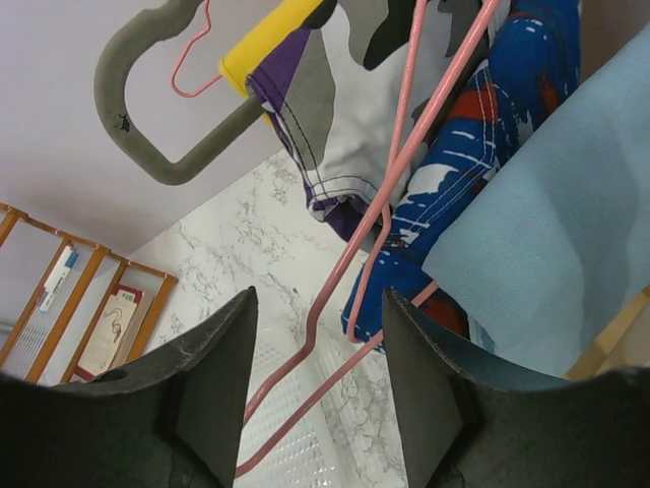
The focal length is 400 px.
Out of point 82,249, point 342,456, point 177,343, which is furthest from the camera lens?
point 82,249

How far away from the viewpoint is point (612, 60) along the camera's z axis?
8.24 inches

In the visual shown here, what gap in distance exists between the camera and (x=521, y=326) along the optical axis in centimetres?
19.6

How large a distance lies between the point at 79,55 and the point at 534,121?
0.633 meters

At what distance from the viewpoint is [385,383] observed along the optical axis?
550mm

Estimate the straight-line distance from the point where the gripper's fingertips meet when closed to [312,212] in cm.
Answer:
8.1

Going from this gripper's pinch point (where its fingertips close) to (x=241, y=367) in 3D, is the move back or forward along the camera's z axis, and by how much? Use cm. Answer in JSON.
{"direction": "back", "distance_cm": 2.9}

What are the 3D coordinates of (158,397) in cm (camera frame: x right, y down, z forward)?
(-2.6, 2.4, 6.2)

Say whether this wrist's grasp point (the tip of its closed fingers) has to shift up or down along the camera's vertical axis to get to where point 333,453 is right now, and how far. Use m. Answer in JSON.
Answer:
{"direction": "down", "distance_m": 0.266}

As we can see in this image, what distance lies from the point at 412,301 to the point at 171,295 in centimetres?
69.9

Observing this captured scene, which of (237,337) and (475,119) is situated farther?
(475,119)

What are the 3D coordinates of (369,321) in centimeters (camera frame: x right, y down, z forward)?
(2.7, 4.4, 23.0)

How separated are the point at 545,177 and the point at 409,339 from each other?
0.467 feet

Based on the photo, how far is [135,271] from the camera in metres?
0.853

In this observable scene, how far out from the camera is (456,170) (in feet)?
0.771

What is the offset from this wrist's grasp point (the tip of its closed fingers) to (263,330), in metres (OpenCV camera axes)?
(-0.100, 0.126, 0.528)

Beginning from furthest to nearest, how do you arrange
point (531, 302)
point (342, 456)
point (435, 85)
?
point (342, 456) → point (435, 85) → point (531, 302)

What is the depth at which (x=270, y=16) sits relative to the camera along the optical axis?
380 mm

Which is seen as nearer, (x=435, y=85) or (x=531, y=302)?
(x=531, y=302)

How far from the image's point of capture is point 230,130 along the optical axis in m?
0.201

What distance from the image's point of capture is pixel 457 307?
0.794 feet

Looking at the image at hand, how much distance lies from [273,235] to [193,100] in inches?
11.02

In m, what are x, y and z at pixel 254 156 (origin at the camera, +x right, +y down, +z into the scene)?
(-0.145, -0.188, 0.840)

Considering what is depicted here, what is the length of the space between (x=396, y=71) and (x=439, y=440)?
184mm

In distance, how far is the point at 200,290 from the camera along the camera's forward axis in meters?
0.784

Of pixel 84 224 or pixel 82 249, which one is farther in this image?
pixel 84 224

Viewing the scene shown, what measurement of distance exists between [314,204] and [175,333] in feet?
2.130
